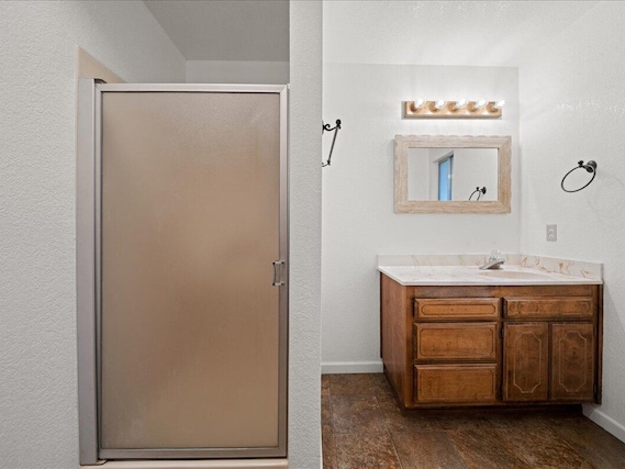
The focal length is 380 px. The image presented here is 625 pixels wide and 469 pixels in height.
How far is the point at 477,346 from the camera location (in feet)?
7.34

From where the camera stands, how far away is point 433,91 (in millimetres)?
3018

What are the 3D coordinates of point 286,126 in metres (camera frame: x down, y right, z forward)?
(-0.45, -0.11, 1.60)

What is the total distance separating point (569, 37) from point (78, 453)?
11.6 feet

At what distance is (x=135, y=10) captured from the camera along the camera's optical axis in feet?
7.20

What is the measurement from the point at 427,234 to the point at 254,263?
182 centimetres

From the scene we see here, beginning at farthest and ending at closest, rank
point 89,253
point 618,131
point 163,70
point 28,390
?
point 163,70 → point 618,131 → point 89,253 → point 28,390

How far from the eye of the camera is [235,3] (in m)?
2.27

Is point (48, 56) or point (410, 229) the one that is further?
point (410, 229)

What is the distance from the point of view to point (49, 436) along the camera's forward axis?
1.46m

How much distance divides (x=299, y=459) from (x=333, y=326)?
1556 millimetres

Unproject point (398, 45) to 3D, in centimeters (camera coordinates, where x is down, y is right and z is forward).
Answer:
(-135, 61, 269)

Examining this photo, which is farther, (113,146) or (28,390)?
(113,146)

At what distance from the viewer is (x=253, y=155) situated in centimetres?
163

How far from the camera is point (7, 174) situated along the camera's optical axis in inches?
50.0

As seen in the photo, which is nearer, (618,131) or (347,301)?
(618,131)

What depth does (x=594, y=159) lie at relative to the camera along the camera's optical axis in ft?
7.26

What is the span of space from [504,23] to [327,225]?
1.82 m

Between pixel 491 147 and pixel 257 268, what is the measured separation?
2.31 meters

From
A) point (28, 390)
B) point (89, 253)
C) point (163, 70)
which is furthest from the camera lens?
point (163, 70)

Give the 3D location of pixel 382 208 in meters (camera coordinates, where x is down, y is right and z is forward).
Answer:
(-0.21, 0.57, 3.03)

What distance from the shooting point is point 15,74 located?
4.26 feet

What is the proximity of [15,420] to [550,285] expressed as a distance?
261 cm
